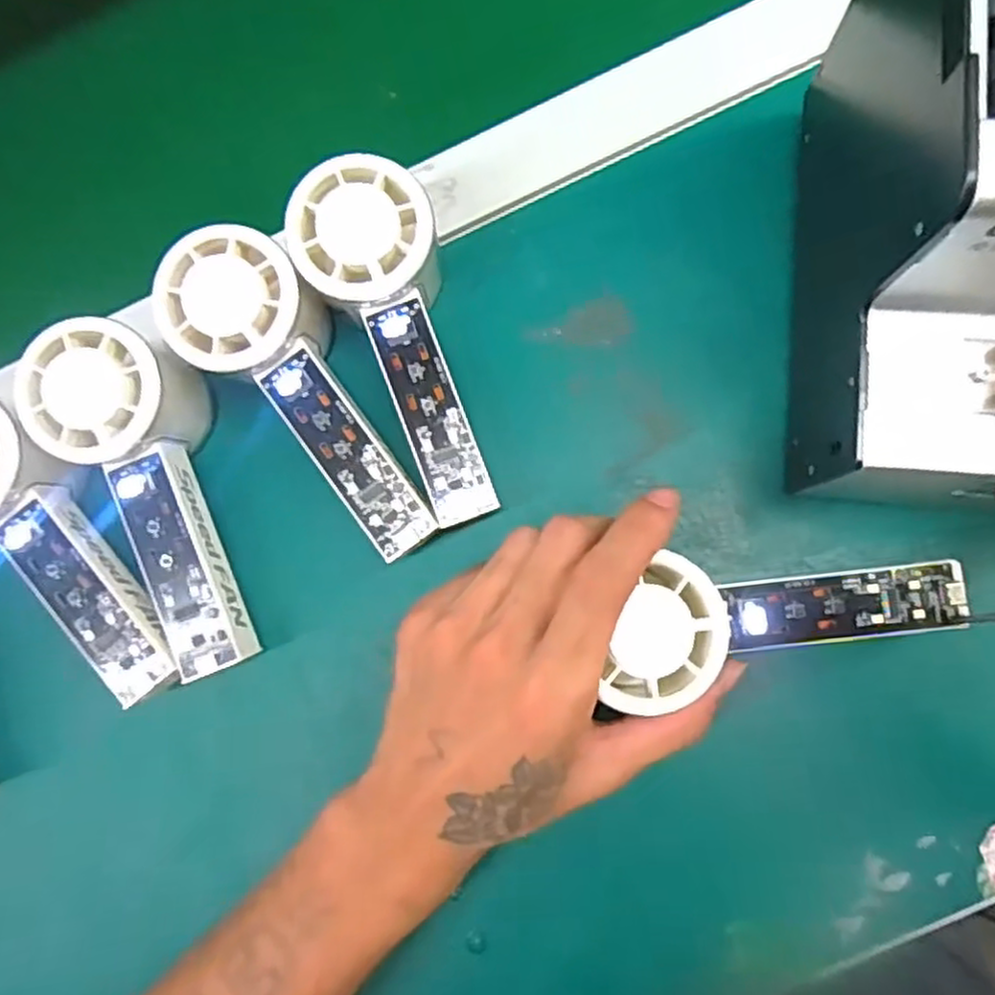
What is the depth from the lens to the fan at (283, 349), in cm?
30.4
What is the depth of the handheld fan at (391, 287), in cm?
30.6
